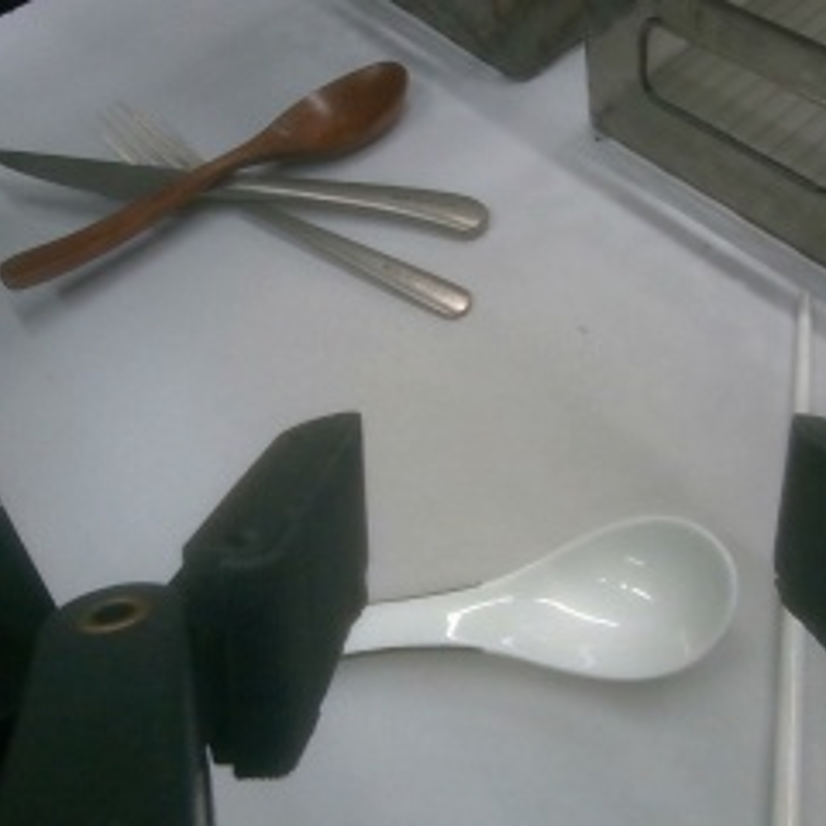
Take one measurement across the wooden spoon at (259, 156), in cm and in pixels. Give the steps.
Real span ~ 17.8 cm
Edge pixels: (5, 284), (405, 84)
Span in pixels = sqrt((405 - 5)**2 + (284 - 84)**2) = 447 px
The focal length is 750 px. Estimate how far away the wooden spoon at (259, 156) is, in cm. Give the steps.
Distance = focal length * real span / span in pixels = 750 * 17.8 / 447 = 29.9 cm
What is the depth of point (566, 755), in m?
0.194
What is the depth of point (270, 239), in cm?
30.2
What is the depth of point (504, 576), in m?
0.207
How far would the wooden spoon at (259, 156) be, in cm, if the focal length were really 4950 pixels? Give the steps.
Distance = focal length * real span / span in pixels = 4950 * 17.8 / 447 = 197.1 cm
